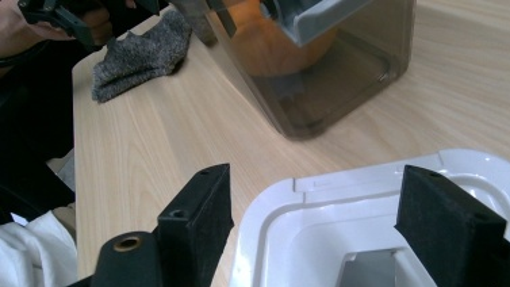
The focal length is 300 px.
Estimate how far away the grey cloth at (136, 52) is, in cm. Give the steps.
True size: about 6.1 cm
Opposite edges: (127, 35), (149, 78)
Apparent size = sqrt((149 - 127)^2 + (78 - 35)^2) = 48 px
Distance = focal length * true size / apparent size = 300 * 6.1 / 48 = 38.1 cm
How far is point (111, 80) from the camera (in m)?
0.387
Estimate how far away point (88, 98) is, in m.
0.431
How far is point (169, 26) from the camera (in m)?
0.434
